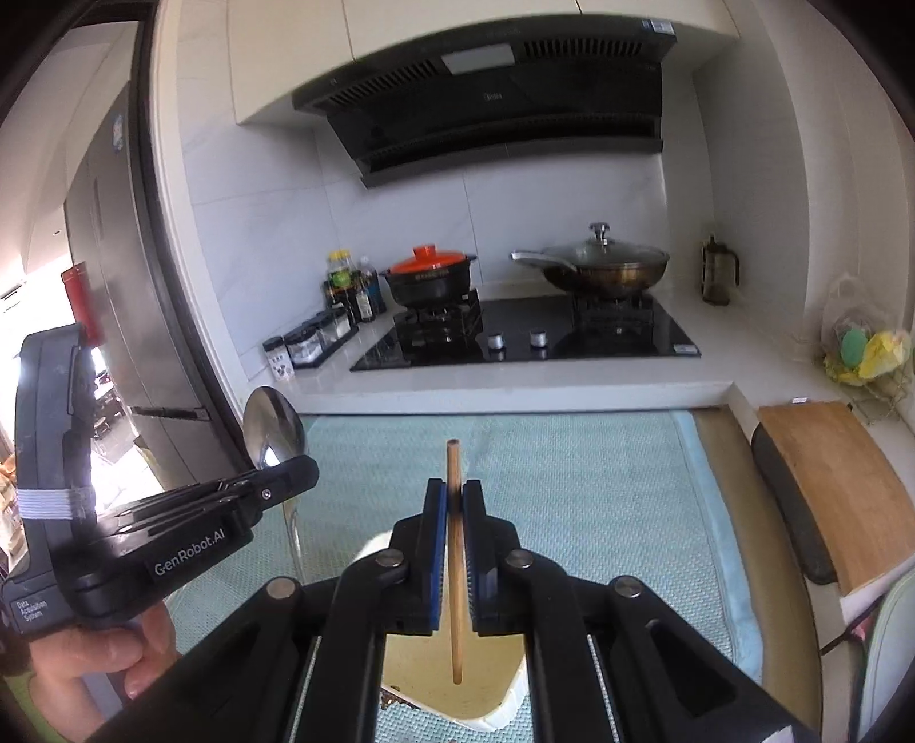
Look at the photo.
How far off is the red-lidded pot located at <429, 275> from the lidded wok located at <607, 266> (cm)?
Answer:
39.5 cm
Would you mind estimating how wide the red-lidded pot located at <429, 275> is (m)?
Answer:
0.208 m
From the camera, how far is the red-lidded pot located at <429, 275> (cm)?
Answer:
78.2 cm
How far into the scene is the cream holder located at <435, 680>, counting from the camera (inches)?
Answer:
10.1 in
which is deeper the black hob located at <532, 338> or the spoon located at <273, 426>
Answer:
the black hob
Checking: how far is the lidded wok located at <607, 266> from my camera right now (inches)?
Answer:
24.0 in
